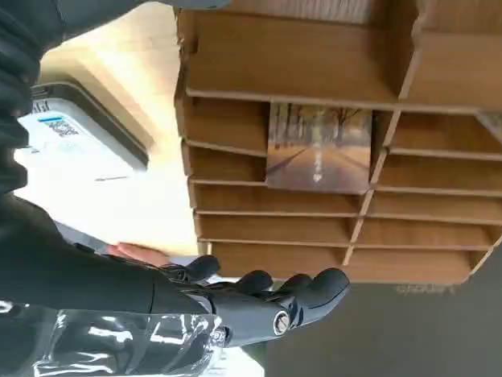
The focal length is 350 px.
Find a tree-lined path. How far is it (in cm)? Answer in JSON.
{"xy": [318, 152], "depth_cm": 18.0}
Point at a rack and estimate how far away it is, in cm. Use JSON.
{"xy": [402, 73], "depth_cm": 15.5}
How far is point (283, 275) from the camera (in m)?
0.25
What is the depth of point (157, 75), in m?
0.26
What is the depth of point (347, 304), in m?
0.39
